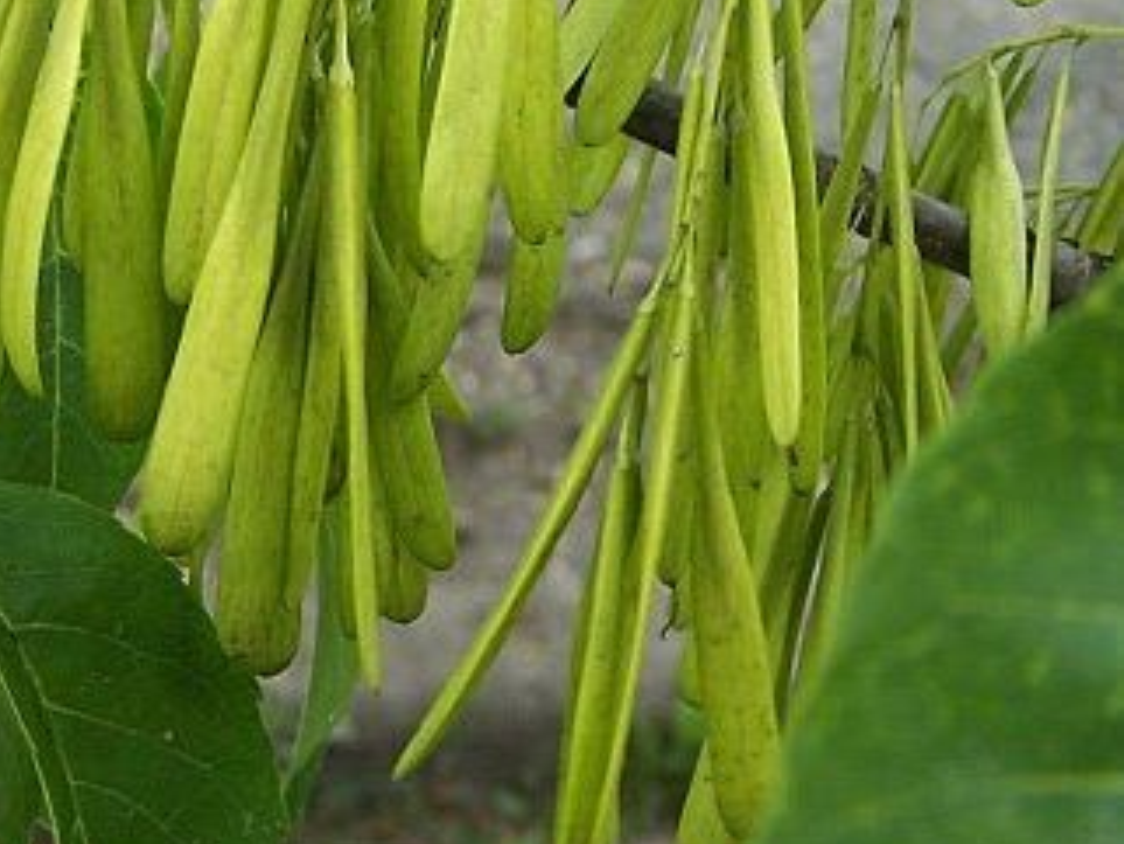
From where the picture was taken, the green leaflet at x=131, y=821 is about 41cm away.
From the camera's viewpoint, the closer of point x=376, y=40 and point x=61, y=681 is point x=376, y=40.
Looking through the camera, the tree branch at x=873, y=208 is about 39cm away.
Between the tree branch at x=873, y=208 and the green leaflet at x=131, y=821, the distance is 9cm.
